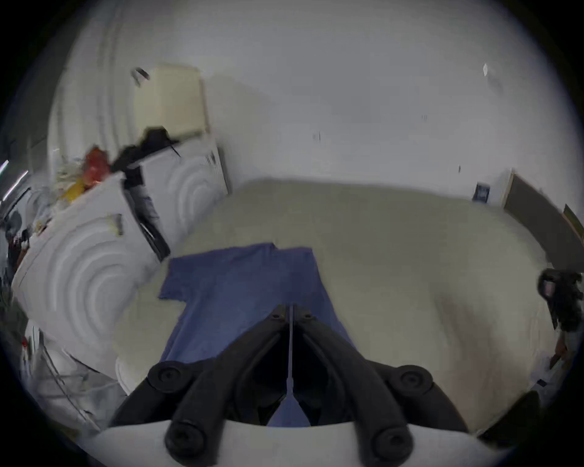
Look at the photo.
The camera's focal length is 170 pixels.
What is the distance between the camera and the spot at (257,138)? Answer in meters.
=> I'd estimate 0.956 meters.
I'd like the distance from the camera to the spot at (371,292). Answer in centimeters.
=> Maybe 36.9 centimeters.
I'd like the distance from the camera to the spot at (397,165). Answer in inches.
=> It's 33.8 inches away.
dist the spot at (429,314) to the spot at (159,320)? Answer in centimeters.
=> 66.5 centimeters or so.
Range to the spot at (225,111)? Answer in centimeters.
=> Somewhere near 87.0 centimeters.
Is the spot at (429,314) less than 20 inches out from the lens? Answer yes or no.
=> Yes
